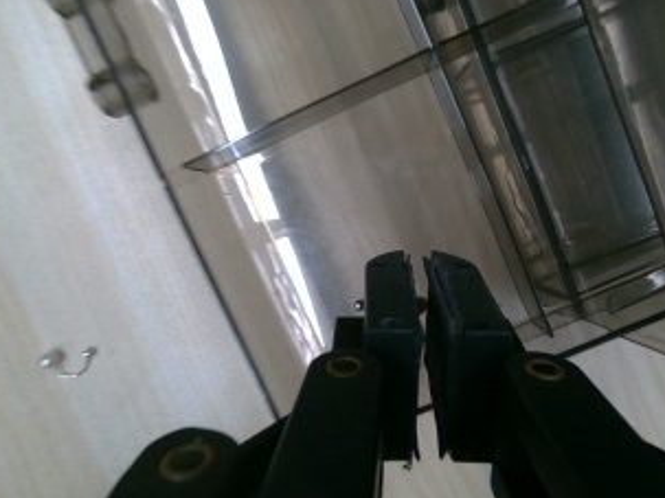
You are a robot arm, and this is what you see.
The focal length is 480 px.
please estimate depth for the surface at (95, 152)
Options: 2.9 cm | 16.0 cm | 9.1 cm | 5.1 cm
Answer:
16.0 cm
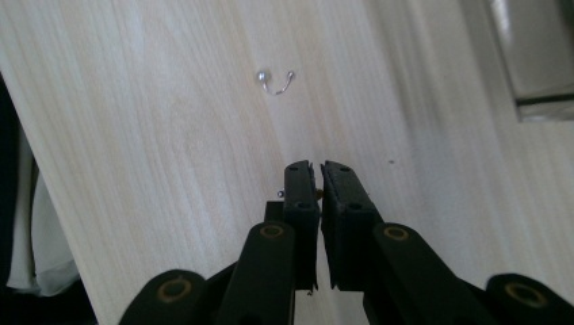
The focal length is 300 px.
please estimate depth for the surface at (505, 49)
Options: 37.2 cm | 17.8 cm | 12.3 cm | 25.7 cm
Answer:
12.3 cm
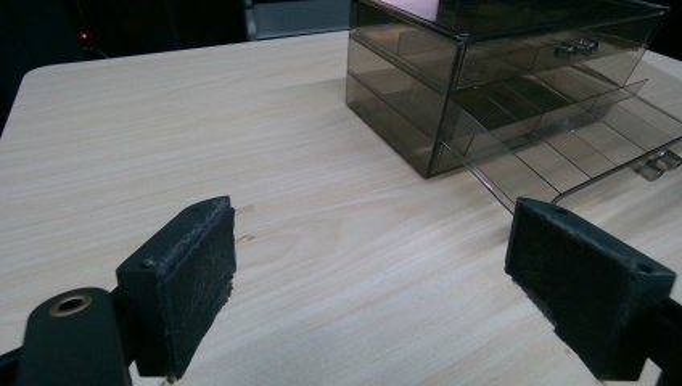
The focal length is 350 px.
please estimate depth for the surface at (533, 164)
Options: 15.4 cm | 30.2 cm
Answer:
30.2 cm
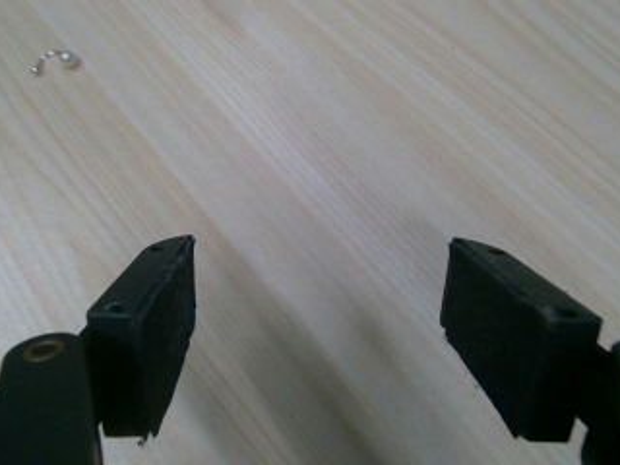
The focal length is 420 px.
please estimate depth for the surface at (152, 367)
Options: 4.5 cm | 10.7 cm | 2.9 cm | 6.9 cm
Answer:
6.9 cm
